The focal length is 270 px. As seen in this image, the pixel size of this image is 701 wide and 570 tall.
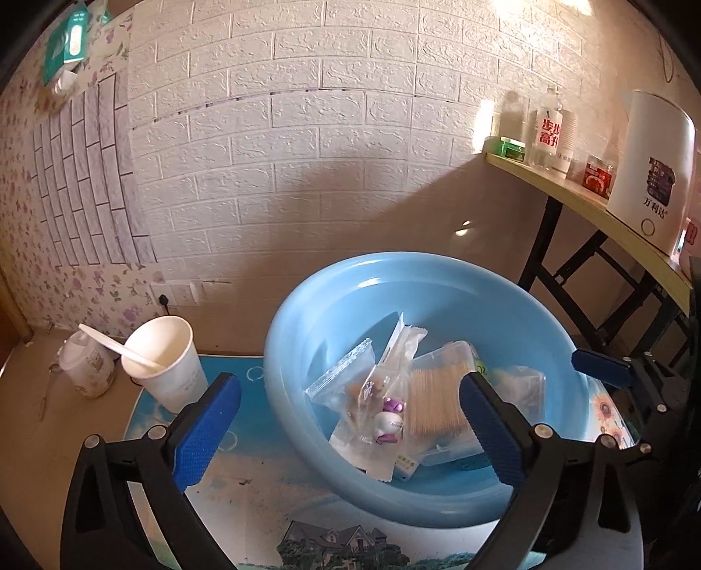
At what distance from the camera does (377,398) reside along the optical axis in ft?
0.616

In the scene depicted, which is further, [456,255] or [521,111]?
[456,255]

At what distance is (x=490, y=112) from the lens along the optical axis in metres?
0.447

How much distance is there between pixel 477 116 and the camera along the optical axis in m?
0.456

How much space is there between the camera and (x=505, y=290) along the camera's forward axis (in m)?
0.247

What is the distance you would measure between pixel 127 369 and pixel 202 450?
152mm

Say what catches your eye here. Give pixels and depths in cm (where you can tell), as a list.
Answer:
- white jar (86, 368)
- white sachet (404, 340): 27.2 cm
- printed table (246, 482): 17.1 cm
- shelf (569, 188)
- white paper cup (169, 360)
- light blue plastic basin (306, 315): 21.5 cm

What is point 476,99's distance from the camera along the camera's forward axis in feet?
1.414

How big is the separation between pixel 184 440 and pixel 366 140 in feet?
1.919

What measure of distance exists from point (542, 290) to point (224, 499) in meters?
0.960

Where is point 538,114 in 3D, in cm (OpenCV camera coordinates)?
(41.8, -40.5, 38.1)

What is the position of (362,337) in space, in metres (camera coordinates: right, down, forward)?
(0.013, 0.042, 0.282)

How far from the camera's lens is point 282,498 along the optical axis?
0.537 ft

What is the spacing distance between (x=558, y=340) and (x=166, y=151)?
78.5 centimetres

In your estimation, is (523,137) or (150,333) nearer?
(150,333)

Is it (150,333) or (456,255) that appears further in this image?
(456,255)

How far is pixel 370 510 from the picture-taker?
0.094 meters

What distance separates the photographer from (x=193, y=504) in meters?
0.144
